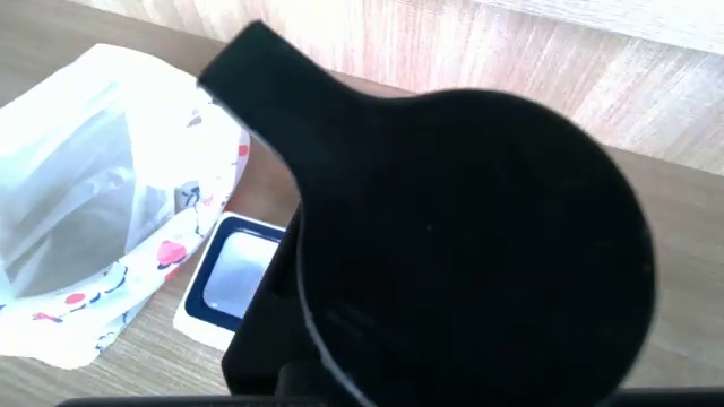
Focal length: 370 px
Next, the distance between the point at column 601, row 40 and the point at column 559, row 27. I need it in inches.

1.5 in

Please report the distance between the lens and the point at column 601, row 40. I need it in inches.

13.3 in

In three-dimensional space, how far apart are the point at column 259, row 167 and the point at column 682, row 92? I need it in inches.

17.2 in

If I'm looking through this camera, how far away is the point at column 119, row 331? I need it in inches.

13.3 in

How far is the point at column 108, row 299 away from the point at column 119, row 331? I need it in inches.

1.8 in

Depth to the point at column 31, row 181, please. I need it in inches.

15.2 in

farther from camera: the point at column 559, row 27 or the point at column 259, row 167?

the point at column 259, row 167

